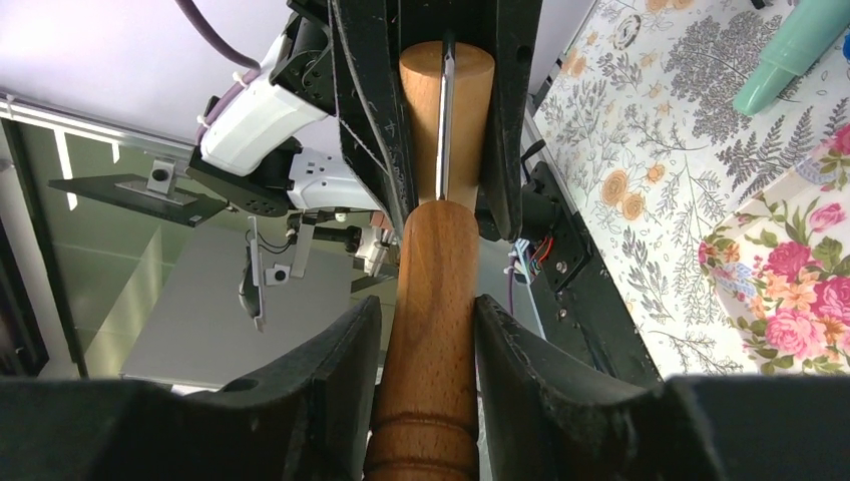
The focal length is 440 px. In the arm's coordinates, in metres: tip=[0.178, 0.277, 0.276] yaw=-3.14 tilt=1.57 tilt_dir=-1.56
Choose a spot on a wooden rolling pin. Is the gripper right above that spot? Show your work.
Wooden rolling pin: at (423, 448)
Spot straight below the gripper: right of the picture
Offset right in the picture ≈ 0.022 m, ignoring height (the point only appears left of the landing spot because of the viewpoint)
Offset up in the picture ≈ -0.054 m
Picture right, in the arm's axes = (cos(yaw), sin(yaw)) = (cos(-3.14), sin(-3.14)) = (-1.000, -0.002)
Picture up, in the arm's axes = (-sin(yaw), cos(yaw)) = (0.002, -1.000)
Move = offset right × picture right + offset up × picture up = 0.022 × (-1.000, -0.002) + (-0.054) × (0.002, -1.000) = (-0.022, 0.054) m
New position = tip + move = (0.178, 0.277) + (-0.022, 0.054) = (0.156, 0.331) m
Distance to move = √((-0.022)² + 0.054²) = 0.058 m
Lined up (within 0.02 m)? 0.058 ≥ 0.02, so no
